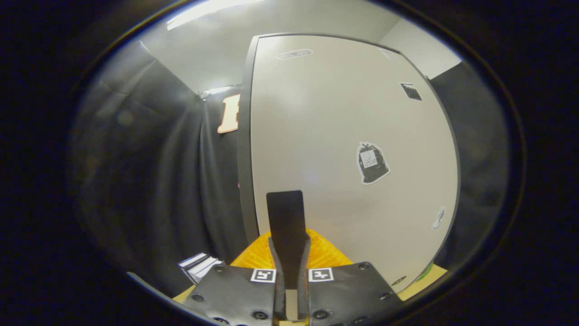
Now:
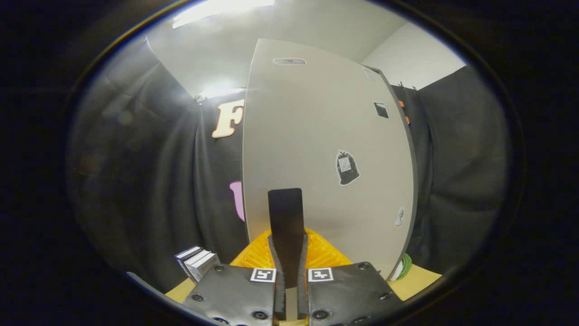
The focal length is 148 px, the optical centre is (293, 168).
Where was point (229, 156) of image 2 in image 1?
[236, 152]
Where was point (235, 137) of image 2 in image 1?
[241, 133]
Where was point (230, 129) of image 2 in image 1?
[236, 123]
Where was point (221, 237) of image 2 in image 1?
[231, 239]
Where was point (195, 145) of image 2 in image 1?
[200, 142]
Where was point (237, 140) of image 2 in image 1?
[243, 136]
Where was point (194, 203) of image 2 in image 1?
[201, 204]
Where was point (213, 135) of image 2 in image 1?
[219, 130]
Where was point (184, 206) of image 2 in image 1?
[190, 207]
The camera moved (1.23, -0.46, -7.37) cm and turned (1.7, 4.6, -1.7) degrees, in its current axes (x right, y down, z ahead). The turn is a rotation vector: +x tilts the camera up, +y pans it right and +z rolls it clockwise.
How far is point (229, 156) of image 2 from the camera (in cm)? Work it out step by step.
Same point in image 1: (236, 152)
Lens distortion: small
Without the rotation = (236, 152) rotated by (-1.7, -4.6, 1.7) degrees = (223, 154)
Parallax in x = 223 - 229 = -6 px, too small to triangulate
Estimated depth ≈ 76.2 cm
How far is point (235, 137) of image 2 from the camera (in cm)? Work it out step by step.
Same point in image 1: (241, 133)
Lens distortion: too large to triangulate
Estimated depth ≈ 76.7 cm
